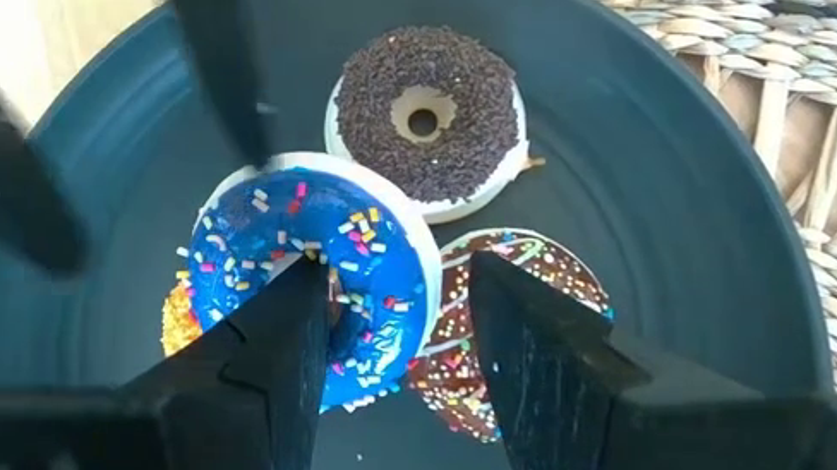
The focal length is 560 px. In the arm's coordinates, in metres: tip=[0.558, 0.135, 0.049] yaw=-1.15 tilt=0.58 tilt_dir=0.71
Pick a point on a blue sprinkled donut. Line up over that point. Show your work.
Blue sprinkled donut: pixel (290, 211)
Where the gripper would land: (406, 283)
Error right in the picture ~ -0.019 m
Error up in the picture ~ 0.012 m
Picture right, in the arm's axes = (cos(yaw), sin(yaw)) = (cos(-1.15), sin(-1.15)) = (0.408, -0.913)
Picture up, in the arm's axes = (-sin(yaw), cos(yaw)) = (0.913, 0.408)
Move = error right * picture right + error up * picture up = -0.019 * (0.408, -0.913) + 0.012 * (0.913, 0.408) = (0.003, 0.022) m
Goal = tip + move = (0.558, 0.135) + (0.003, 0.022) = (0.561, 0.157) m
Length of the move = sqrt(0.003**2 + 0.022**2) = 0.022 m
Lined up before the move (within 0.02 m)? 0.022 >= 0.02, so no
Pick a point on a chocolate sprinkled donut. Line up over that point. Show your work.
Chocolate sprinkled donut: pixel (446, 374)
Where the gripper would land: (406, 283)
Error right in the picture ~ 0.007 m
Error up in the picture ~ -0.019 m
Picture right, in the arm's axes = (cos(yaw), sin(yaw)) = (cos(-1.15), sin(-1.15)) = (0.408, -0.913)
Picture up, in the arm's axes = (-sin(yaw), cos(yaw)) = (0.913, 0.408)
Move = error right * picture right + error up * picture up = 0.007 * (0.408, -0.913) + (-0.019) * (0.913, 0.408) = (-0.014, -0.014) m
Goal = tip + move = (0.558, 0.135) + (-0.014, -0.014) = (0.544, 0.121) m
Length of the move = sqrt((-0.014)**2 + (-0.014)**2) = 0.01980 m
Lined up before the move (within 0.02 m)? 0.01980 < 0.02, so yes
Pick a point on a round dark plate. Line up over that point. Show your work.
Round dark plate: pixel (652, 194)
Where the gripper would land: (406, 283)
Error right in the picture ~ 0.056 m
Error up in the picture ~ 0.022 m
Picture right, in the arm's axes = (cos(yaw), sin(yaw)) = (cos(-1.15), sin(-1.15)) = (0.408, -0.913)
Picture up, in the arm's axes = (-sin(yaw), cos(yaw)) = (0.913, 0.408)
Move = error right * picture right + error up * picture up = 0.056 * (0.408, -0.913) + 0.022 * (0.913, 0.408) = (0.043, -0.042) m
Goal = tip + move = (0.558, 0.135) + (0.043, -0.042) = (0.601, 0.093) m
Length of the move = sqrt(0.043**2 + (-0.042)**2) = 0.060 m
Lined up before the move (within 0.02 m)? 0.060 >= 0.02, so no
